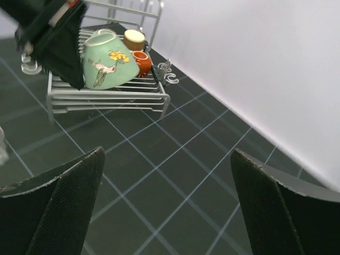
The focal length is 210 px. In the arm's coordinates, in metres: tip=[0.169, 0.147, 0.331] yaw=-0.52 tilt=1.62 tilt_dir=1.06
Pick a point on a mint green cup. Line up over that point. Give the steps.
Mint green cup: pixel (106, 61)
Spot straight below the gripper: (123, 252)
Gap right in the image ≈ -0.080 m
Gap up in the image ≈ 0.193 m
Image right, in the arm's axes = (cos(yaw), sin(yaw)) = (cos(-0.52), sin(-0.52)) = (0.868, -0.497)
Image up, in the arm's axes = (-sin(yaw), cos(yaw)) = (0.497, 0.868)
Move = gap right · image right + gap up · image up = -0.080 · (0.868, -0.497) + 0.193 · (0.497, 0.868) = (0.026, 0.207) m
New position = tip + move = (0.169, 0.147) + (0.026, 0.207) = (0.195, 0.354) m
Length of the move = √(0.026² + 0.207²) = 0.209 m
Lined up before the move (within 0.02 m)? 0.209 ≥ 0.02, so no
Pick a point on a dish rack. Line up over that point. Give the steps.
Dish rack: pixel (106, 96)
Spot straight below the gripper: (123, 252)
Gap right in the image ≈ -0.098 m
Gap up in the image ≈ 0.318 m
Image right, in the arm's axes = (cos(yaw), sin(yaw)) = (cos(-0.52), sin(-0.52)) = (0.868, -0.497)
Image up, in the arm's axes = (-sin(yaw), cos(yaw)) = (0.497, 0.868)
Move = gap right · image right + gap up · image up = -0.098 · (0.868, -0.497) + 0.318 · (0.497, 0.868) = (0.073, 0.325) m
New position = tip + move = (0.169, 0.147) + (0.073, 0.325) = (0.242, 0.472) m
Length of the move = √(0.073² + 0.325²) = 0.333 m
Lined up before the move (within 0.02 m)? 0.333 ≥ 0.02, so no
